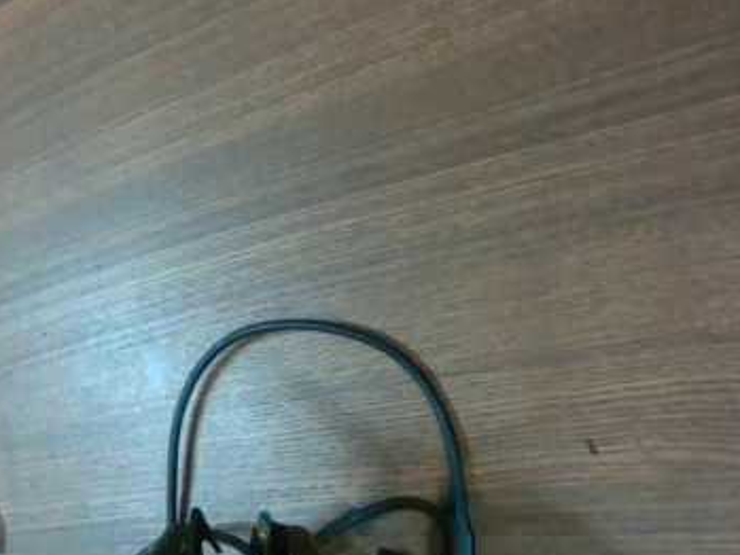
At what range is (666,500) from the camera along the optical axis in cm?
29.5

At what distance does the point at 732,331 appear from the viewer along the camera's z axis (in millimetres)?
299

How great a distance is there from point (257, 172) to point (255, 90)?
0.050m

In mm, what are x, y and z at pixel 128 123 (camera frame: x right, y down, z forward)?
(-154, -99, 423)

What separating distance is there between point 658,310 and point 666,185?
0.174ft

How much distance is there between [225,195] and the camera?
15.36 inches

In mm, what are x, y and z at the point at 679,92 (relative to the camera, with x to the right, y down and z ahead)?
(128, -78, 321)

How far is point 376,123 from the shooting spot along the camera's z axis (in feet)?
1.199

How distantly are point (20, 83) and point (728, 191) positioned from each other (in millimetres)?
437

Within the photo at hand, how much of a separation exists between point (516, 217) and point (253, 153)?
5.84 inches

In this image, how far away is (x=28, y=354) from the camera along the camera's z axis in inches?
16.61

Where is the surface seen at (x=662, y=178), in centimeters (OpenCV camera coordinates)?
(12.0, -4.1, 31.8)

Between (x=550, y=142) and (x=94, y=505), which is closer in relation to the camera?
(x=550, y=142)

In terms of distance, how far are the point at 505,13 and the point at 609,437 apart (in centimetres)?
20.2

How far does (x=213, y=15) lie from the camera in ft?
1.358

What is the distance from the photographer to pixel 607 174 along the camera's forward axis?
325 millimetres

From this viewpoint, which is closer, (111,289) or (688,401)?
(688,401)

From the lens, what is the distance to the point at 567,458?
1.015 ft

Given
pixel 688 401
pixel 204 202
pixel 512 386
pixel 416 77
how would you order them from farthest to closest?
1. pixel 204 202
2. pixel 416 77
3. pixel 512 386
4. pixel 688 401

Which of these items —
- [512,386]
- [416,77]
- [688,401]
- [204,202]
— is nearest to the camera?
[688,401]

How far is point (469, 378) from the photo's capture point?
328 millimetres

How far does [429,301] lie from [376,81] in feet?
0.395

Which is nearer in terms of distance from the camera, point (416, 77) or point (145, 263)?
point (416, 77)
